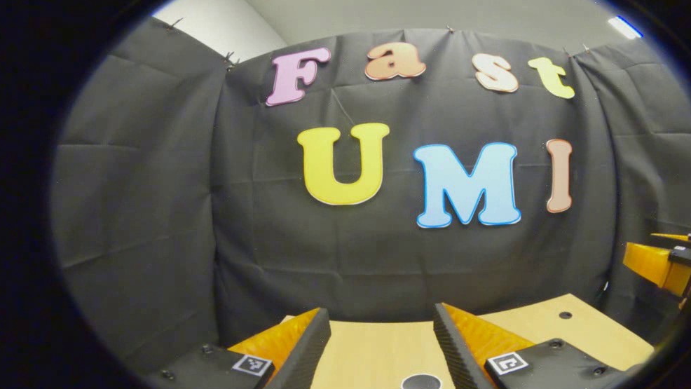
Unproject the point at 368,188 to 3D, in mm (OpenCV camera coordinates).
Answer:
(93, -26, 892)

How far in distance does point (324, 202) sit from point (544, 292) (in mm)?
1164

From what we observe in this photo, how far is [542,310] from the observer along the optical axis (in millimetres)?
535

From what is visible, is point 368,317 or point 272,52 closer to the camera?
point 368,317

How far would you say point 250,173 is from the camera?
1011 mm

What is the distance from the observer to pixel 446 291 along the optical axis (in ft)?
2.498

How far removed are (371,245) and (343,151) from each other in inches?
18.03

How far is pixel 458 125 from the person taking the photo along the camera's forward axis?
2.669ft

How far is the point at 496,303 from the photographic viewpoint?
702 mm

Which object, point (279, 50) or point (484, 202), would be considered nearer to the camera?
point (484, 202)

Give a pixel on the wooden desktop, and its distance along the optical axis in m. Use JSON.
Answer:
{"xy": [363, 370], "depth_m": 0.481}

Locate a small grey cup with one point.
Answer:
[420, 387]

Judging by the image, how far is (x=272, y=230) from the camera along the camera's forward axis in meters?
0.957

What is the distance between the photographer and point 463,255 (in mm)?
763

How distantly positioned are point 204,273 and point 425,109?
1.371 metres

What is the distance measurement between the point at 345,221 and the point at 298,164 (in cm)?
35.4

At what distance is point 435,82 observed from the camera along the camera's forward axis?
84.9 centimetres

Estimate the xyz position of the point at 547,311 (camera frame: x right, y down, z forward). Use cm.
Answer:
(82.2, 55.4, 51.3)
